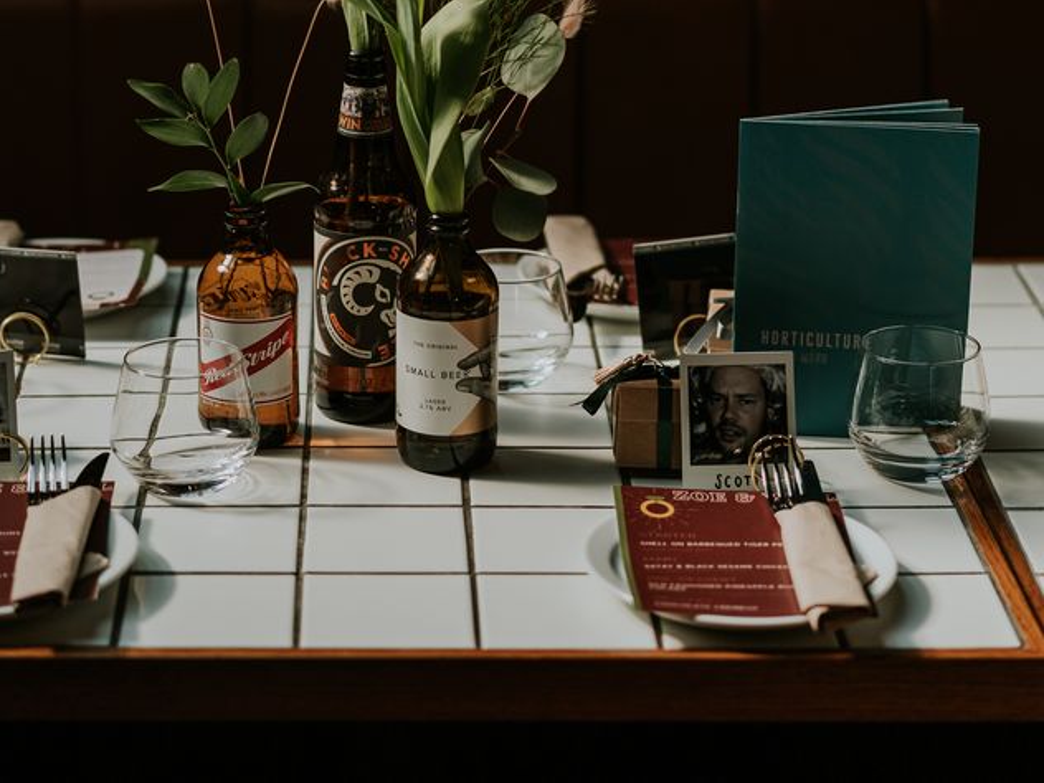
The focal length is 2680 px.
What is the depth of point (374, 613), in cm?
164.6
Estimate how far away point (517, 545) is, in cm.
172.5
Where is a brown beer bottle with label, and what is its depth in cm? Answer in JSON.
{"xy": [359, 253], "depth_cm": 185.1}
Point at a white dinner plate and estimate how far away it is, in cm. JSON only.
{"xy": [861, 549], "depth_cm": 170.0}
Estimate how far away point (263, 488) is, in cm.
181.0
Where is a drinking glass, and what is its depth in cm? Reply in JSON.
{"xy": [184, 417], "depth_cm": 176.4}
